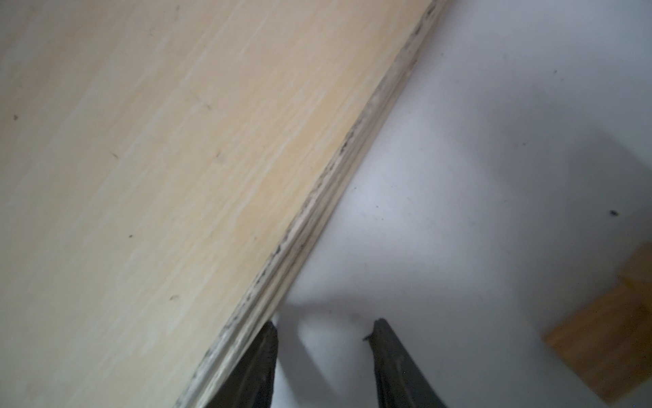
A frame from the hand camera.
> Find how much the board near 141,158 is above or below the end effector axis, per the wrist camera.
(A) up 0.059m (B) down 0.059m
A
> Forward gap along the approach axis between gripper tips and the board near 141,158?
(A) 0.018m (B) 0.034m (C) 0.127m (D) 0.066m
B
> Measure the sideways offset of the board near 141,158 from the jaws.
(A) right 0.082m (B) left 0.082m
B
